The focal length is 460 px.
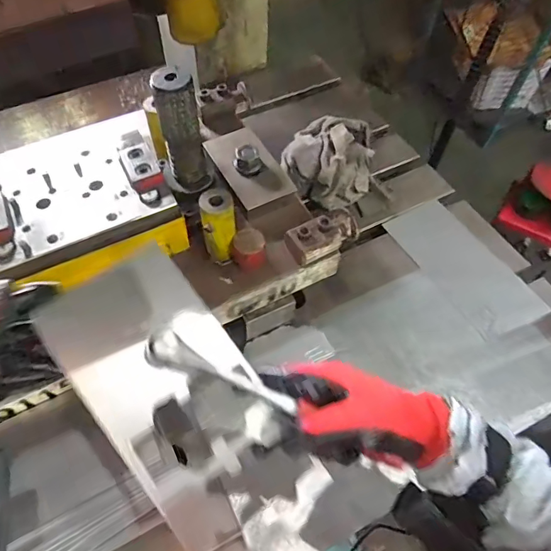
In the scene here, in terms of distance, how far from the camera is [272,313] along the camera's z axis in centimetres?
63.4

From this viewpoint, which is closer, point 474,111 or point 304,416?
point 304,416

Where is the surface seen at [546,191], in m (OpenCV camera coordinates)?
(0.640, -0.201, 1.115)

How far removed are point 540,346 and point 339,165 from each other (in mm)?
413

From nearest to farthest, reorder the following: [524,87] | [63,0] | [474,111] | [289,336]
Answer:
[63,0]
[289,336]
[524,87]
[474,111]

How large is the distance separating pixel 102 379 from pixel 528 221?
3.737 ft

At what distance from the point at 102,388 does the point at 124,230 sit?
226 millimetres

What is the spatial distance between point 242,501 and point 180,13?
1.718ft

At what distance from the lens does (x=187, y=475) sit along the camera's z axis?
0.36 metres

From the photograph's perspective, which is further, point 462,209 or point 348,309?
point 462,209

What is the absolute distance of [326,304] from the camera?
2.444ft

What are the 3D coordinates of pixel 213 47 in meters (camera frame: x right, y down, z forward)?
(-0.131, -0.482, 0.936)

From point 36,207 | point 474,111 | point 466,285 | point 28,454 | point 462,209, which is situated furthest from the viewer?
point 474,111

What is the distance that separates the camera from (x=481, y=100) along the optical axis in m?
2.51

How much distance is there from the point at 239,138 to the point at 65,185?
0.26 meters

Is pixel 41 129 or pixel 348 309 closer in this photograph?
pixel 348 309

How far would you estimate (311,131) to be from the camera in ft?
2.79

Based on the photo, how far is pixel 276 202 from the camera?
63.4 centimetres

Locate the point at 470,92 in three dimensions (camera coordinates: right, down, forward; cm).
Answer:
(105.3, -99.1, 248.8)

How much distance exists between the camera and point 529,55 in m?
2.07

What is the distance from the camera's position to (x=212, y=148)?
2.226 ft

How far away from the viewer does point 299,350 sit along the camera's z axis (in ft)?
2.21

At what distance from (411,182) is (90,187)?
0.60 m
